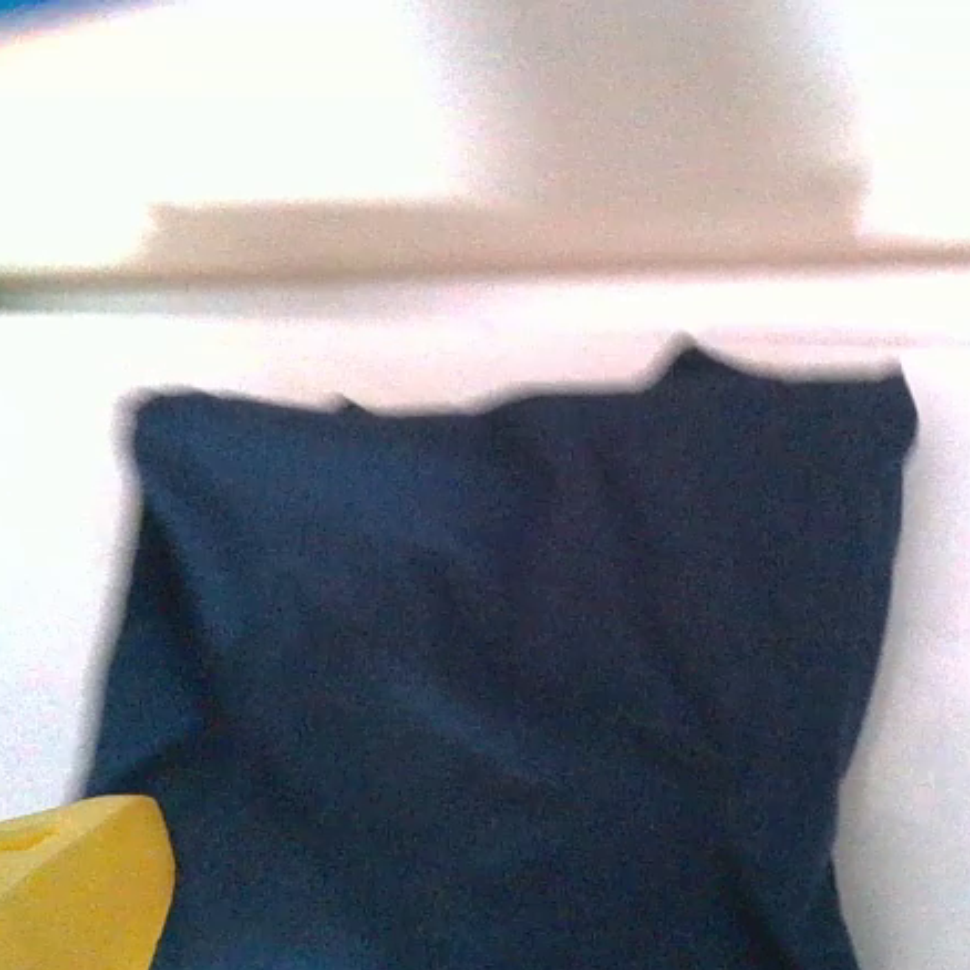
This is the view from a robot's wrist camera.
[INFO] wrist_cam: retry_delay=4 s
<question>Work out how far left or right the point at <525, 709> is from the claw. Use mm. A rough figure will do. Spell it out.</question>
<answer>Left by twenty millimetres.</answer>
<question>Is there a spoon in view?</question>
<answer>No, there is no spoon in view.</answer>
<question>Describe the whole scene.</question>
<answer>A dark navy cloth with soft wrinkles and an uneven top edge lies on a white surface. A yellow gripper finger pokes in at the lower left. The background is bright and blurry, with a beige shape and a bit of blue in the top left corner.</answer>
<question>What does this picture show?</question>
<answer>It shows a piece of dark blue fabric on a white surface, with a yellow gripper finger near it.</answer>
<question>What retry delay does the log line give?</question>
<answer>4 s</answer>
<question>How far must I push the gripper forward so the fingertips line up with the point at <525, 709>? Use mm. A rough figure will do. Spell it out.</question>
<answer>One hundred thirty-one millimetres.</answer>
